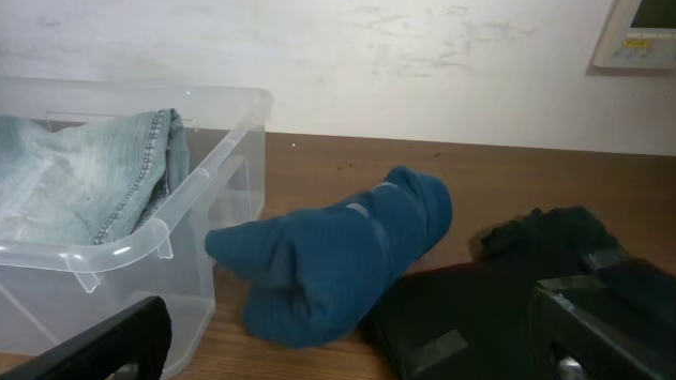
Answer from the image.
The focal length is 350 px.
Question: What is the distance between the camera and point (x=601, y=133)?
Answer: approximately 0.593 metres

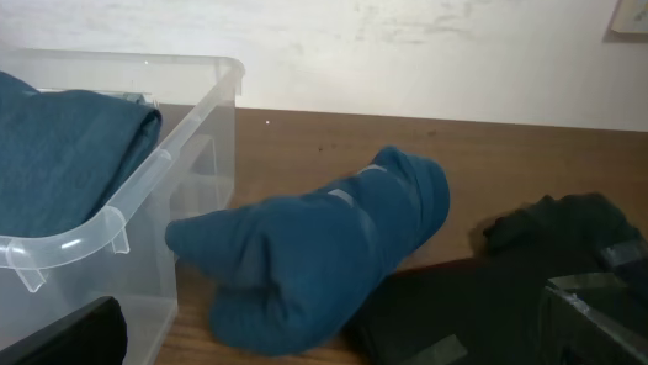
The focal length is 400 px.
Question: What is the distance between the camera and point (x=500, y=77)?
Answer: approximately 0.584 metres

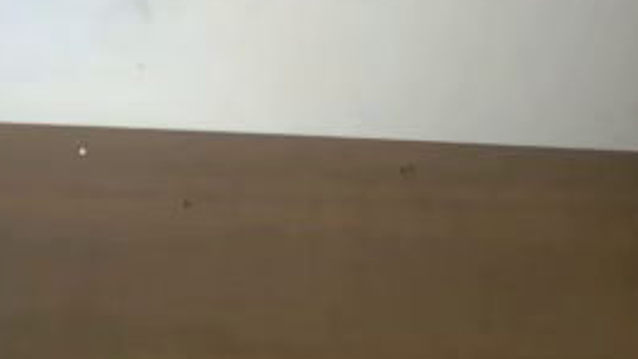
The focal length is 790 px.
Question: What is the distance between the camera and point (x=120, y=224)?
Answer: approximately 0.486 metres

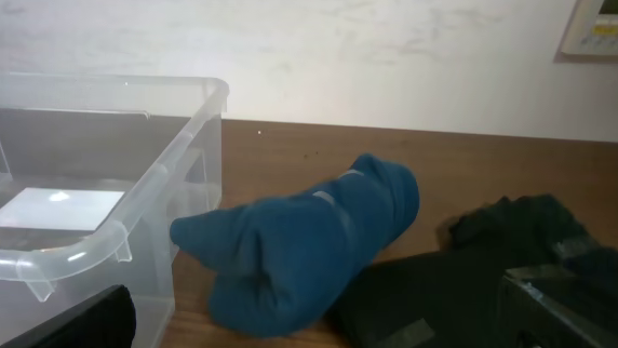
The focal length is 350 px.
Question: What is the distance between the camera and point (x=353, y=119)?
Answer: approximately 0.625 metres

